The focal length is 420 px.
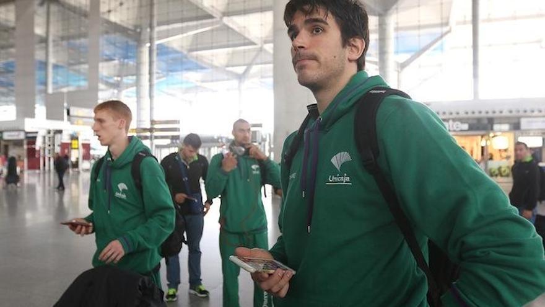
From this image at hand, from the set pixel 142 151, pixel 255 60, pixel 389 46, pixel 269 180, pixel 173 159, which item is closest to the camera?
pixel 142 151

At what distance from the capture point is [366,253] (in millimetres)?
1261

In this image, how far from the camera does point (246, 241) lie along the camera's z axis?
439cm

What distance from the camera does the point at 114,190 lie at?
2.91 meters

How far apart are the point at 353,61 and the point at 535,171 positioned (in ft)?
23.7

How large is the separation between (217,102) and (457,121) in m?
23.1

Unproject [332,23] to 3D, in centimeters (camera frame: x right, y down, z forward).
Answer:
(21, -44, 142)

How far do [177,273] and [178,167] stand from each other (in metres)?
1.50

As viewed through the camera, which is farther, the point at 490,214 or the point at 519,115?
the point at 519,115

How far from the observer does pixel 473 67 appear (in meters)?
20.7

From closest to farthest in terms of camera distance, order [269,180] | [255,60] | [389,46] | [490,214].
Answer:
[490,214] → [269,180] → [389,46] → [255,60]

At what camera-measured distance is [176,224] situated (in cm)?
410

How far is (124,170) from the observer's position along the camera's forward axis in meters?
2.96

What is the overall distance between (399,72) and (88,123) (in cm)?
2035

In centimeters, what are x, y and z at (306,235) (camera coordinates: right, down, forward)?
(11, 28, 142)

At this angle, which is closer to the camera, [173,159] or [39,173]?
[173,159]

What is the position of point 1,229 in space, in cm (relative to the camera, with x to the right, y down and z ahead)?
(-583, 164, 895)

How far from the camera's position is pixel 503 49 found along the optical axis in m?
24.8

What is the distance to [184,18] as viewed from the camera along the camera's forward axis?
30.0m

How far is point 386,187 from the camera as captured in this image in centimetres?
118

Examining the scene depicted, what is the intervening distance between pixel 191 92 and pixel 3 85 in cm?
2732

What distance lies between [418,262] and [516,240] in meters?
0.29

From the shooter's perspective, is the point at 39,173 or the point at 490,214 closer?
the point at 490,214
